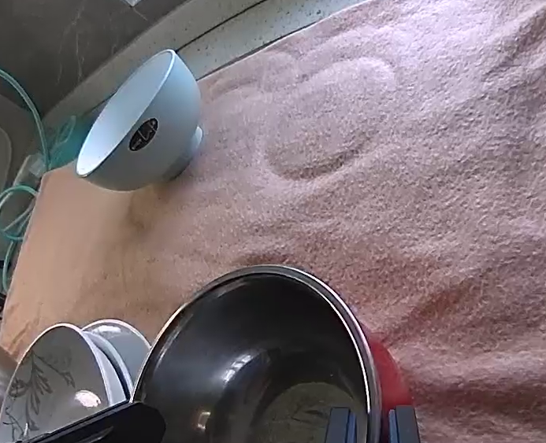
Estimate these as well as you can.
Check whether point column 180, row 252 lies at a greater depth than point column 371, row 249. Yes
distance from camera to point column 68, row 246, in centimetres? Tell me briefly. Close to 44.5 cm.
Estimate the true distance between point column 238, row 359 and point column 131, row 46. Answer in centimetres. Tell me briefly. They're about 54.1 cm apart.
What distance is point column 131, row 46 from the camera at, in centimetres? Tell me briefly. I'd estimate 60.5 cm.
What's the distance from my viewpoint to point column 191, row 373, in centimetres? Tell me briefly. The camera is 18.4 cm from point column 191, row 373.
